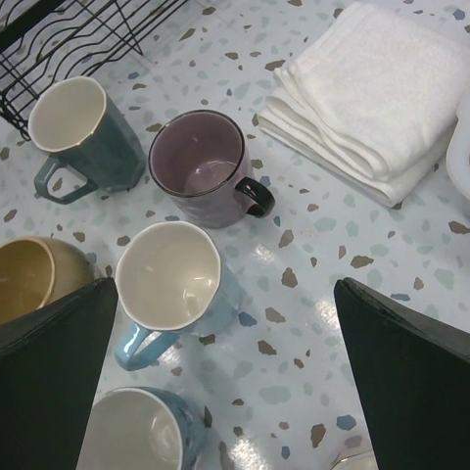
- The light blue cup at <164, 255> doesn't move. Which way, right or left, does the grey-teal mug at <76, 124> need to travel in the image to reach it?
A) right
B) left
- A
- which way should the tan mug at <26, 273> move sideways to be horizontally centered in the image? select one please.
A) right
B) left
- A
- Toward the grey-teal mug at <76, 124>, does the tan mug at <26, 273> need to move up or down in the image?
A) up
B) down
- A
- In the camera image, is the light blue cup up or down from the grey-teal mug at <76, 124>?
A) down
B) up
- A
